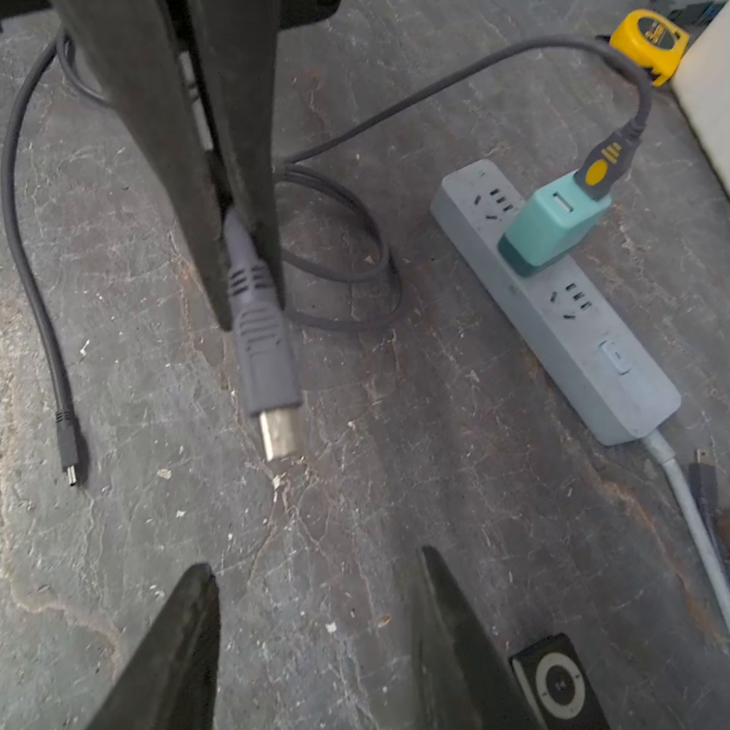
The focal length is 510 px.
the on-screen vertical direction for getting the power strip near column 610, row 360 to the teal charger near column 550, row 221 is up
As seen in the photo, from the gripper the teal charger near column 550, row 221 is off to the right.
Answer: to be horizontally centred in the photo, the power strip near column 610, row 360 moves left.
